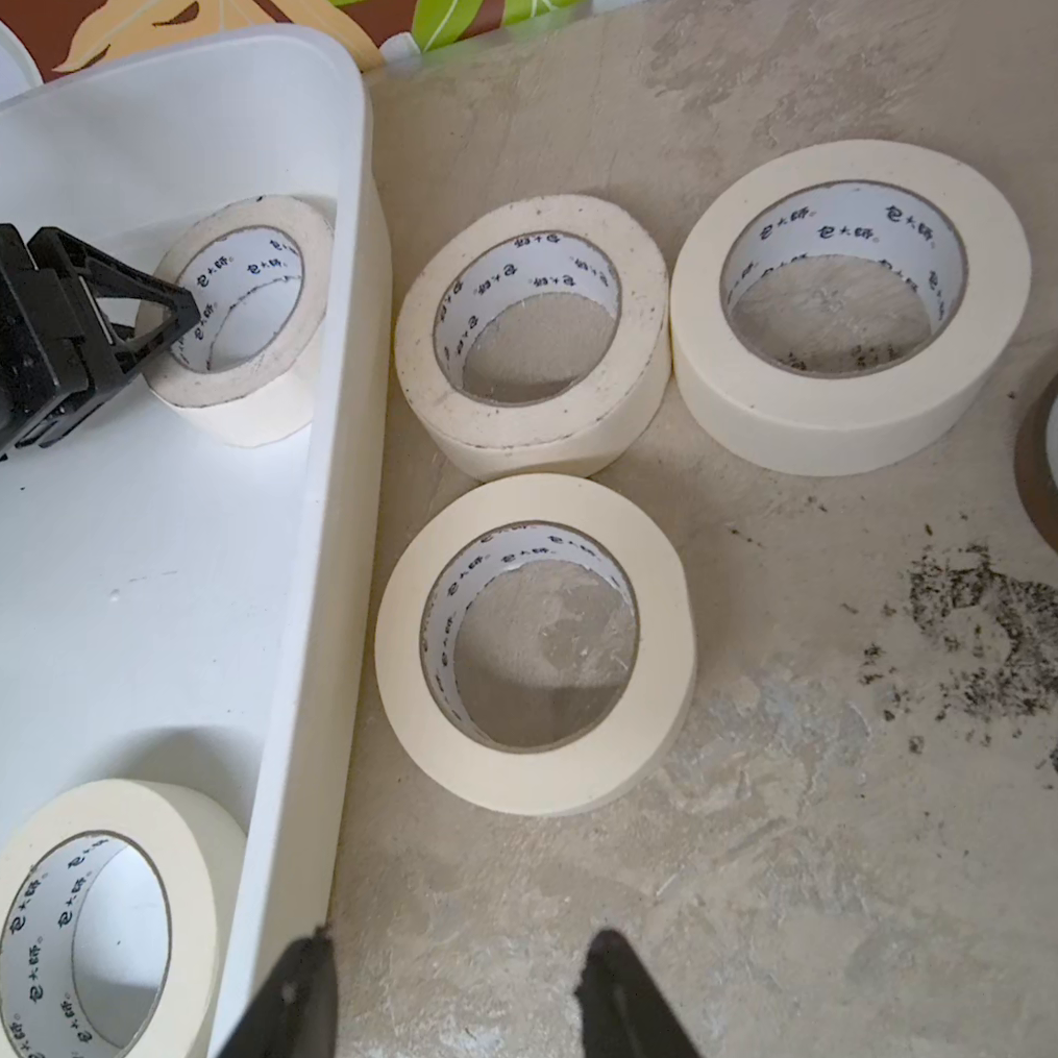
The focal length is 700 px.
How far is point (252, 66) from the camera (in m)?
0.33
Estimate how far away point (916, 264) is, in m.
0.28
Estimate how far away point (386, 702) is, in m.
0.26
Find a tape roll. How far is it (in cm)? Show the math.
Position in the image: (887, 203)
Edges: (842, 142), (861, 471)
Size in pixels = √((861 − 842)² + (471 − 142)²) = 330 px
Physical size ≈ 12.2 cm
Distance = focal length × physical size ÷ size in pixels = 700 × 12.2 ÷ 330 = 25.9 cm
